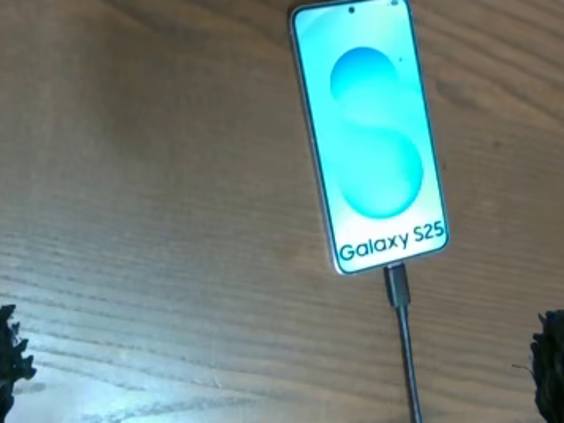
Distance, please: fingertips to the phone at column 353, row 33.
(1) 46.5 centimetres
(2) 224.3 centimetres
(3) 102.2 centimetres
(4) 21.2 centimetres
4
